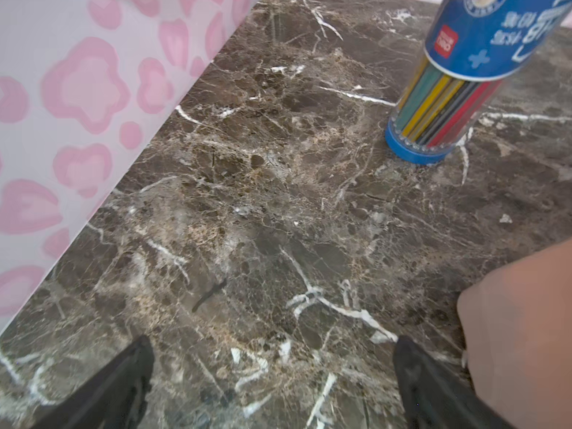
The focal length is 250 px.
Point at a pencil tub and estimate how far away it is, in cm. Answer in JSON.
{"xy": [490, 27], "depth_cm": 14.1}
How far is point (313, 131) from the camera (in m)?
0.278
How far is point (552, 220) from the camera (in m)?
0.217
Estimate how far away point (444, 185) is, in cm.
23.9
